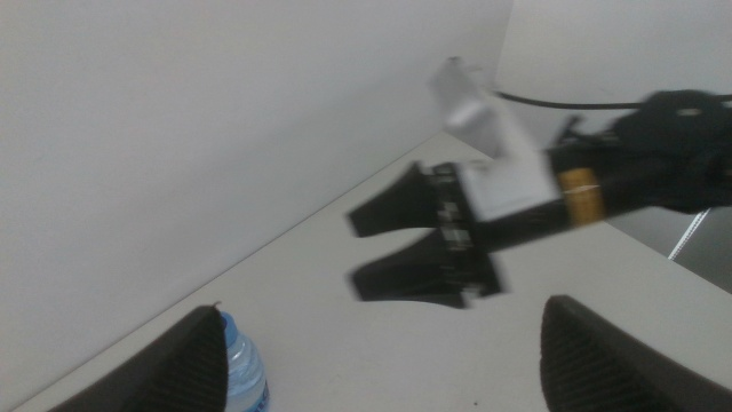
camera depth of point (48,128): 43 cm.
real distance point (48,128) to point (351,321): 39 cm.
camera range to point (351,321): 65 cm.
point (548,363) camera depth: 11 cm.
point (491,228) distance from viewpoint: 31 cm.
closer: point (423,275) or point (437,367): Point (423,275).
